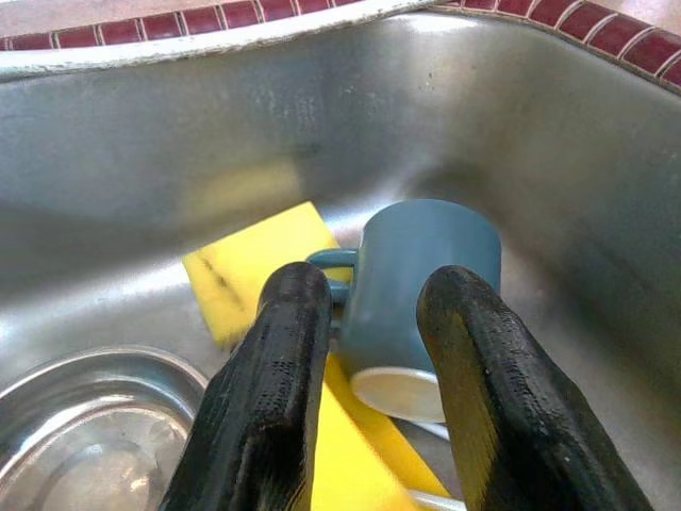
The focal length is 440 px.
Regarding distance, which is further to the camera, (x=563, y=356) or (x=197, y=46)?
(x=563, y=356)

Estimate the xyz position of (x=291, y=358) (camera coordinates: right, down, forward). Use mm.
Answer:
(-8, 16, 65)

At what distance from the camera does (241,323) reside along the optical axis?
0.786 feet

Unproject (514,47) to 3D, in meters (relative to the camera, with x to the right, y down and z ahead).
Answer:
(0.088, -0.106, 0.218)

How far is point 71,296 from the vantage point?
0.253 metres

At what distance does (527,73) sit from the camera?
8.66 inches

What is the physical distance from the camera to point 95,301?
257 mm

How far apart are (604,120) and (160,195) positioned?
0.750 ft

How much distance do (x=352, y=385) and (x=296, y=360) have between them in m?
0.145

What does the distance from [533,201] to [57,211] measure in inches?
10.31

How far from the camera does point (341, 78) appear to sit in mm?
228

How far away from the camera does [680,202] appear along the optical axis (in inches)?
6.88

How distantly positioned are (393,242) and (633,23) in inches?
5.43

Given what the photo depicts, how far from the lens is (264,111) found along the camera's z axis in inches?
8.89

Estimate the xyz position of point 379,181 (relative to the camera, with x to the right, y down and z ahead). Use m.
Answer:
(0.024, -0.048, 0.283)

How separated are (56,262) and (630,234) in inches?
11.89

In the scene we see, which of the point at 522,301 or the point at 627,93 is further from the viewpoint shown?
the point at 522,301

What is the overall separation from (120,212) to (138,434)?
0.119m

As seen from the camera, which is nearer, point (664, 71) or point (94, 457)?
point (664, 71)

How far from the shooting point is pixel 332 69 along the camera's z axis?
0.223 metres

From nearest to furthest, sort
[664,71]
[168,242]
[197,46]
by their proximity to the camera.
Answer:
1. [664,71]
2. [197,46]
3. [168,242]

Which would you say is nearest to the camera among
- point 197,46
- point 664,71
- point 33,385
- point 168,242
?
point 664,71

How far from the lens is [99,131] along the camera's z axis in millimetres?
204
